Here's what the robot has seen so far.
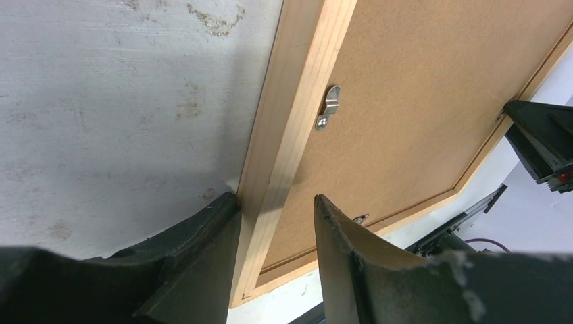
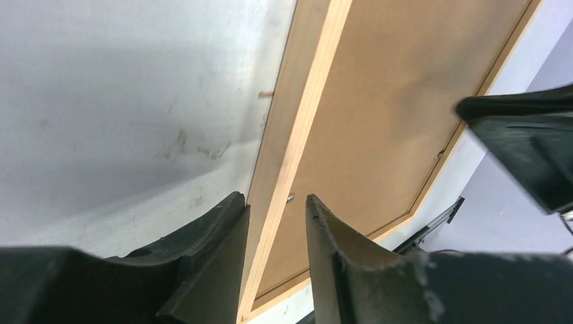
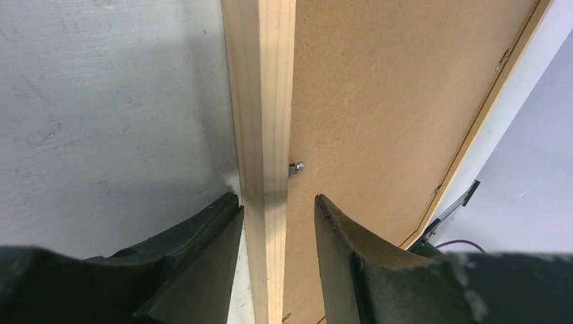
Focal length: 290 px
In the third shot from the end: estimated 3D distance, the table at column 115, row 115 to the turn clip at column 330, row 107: 0.087 m.
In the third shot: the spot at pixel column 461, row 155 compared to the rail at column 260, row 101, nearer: The rail at column 260, row 101.
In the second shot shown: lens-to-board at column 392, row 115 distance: 0.253 m.
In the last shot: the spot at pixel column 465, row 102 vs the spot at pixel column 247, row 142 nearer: The spot at pixel column 247, row 142.
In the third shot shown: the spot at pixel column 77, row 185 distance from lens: 0.095 m.
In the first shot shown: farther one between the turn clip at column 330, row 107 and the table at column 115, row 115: The turn clip.
